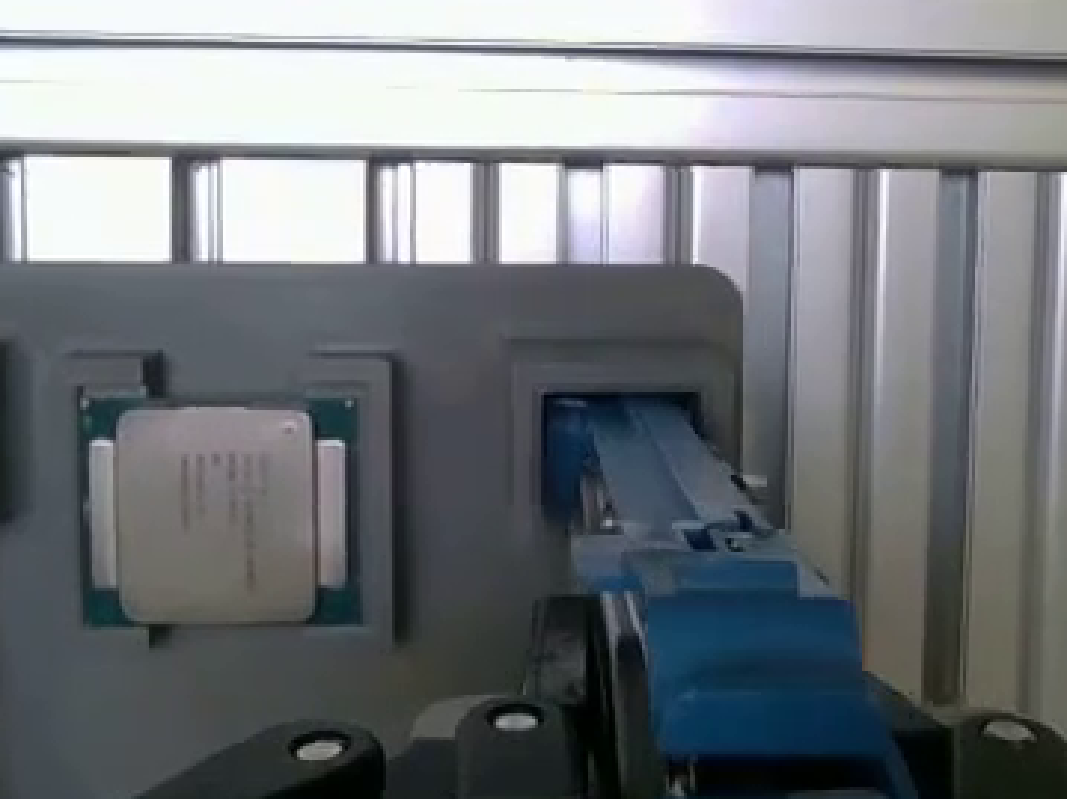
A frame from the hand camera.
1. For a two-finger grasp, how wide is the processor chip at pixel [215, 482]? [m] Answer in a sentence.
The processor chip at pixel [215, 482] measures 0.039 m across.
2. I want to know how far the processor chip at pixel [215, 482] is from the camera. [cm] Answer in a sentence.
The depth of the processor chip at pixel [215, 482] is 22.3 cm.
